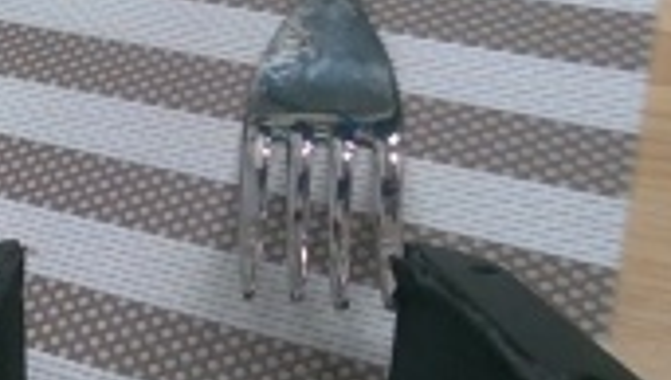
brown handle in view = False
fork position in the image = (323, 127)
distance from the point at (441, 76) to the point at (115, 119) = 5.1cm
